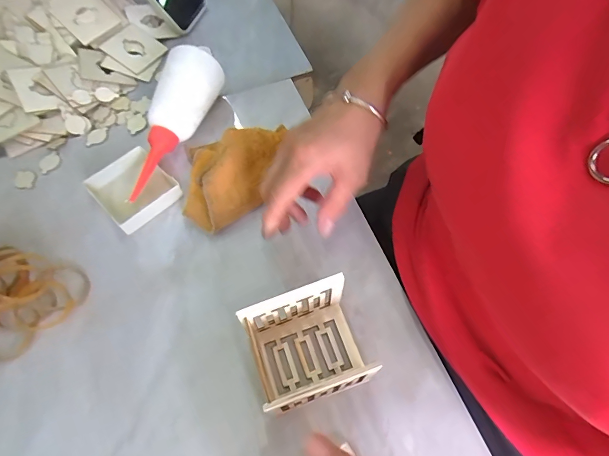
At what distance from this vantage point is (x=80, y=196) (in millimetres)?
412

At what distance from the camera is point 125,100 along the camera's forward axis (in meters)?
0.477

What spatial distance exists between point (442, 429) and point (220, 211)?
25.9 centimetres

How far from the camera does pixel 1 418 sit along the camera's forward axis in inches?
11.69

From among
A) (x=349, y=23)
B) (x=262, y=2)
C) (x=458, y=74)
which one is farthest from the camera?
(x=349, y=23)

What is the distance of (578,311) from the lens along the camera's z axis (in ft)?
0.572

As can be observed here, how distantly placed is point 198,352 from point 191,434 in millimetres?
62

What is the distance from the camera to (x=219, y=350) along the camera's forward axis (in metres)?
0.320

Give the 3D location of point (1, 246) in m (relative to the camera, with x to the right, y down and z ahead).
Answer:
(-0.300, 0.018, 0.374)

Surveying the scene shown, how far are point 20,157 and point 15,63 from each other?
12.6 centimetres

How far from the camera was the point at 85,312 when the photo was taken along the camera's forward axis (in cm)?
33.7

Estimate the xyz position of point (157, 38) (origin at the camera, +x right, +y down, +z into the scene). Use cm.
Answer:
(-20.8, -26.9, 53.8)

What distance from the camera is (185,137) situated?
42.2 cm

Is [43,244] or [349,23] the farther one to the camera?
[349,23]

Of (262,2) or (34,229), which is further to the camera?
(262,2)

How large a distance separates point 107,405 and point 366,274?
23.8 cm

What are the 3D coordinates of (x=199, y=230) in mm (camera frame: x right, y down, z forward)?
(-103, 2, 372)

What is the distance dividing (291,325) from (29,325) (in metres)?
0.227

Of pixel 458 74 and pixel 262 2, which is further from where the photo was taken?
pixel 262 2

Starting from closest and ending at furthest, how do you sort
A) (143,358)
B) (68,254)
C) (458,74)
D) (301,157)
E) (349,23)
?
(458,74) < (301,157) < (143,358) < (68,254) < (349,23)

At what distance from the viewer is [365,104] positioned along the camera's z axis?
297 millimetres

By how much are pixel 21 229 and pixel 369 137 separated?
355mm

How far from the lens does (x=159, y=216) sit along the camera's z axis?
38.6cm
